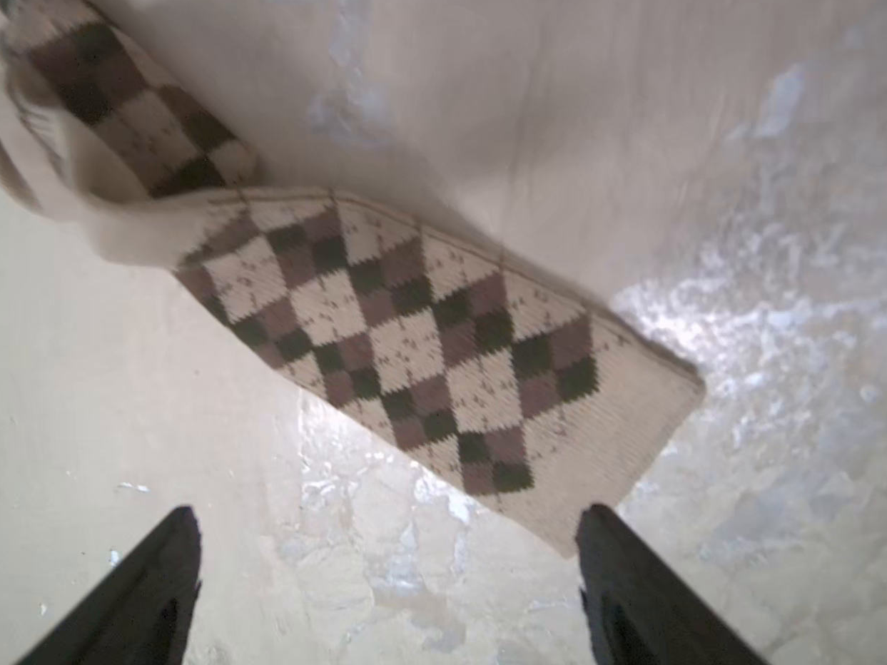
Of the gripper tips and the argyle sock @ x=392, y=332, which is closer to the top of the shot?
the argyle sock @ x=392, y=332
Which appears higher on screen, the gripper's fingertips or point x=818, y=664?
the gripper's fingertips
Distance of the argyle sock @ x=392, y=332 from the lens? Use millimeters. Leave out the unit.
161
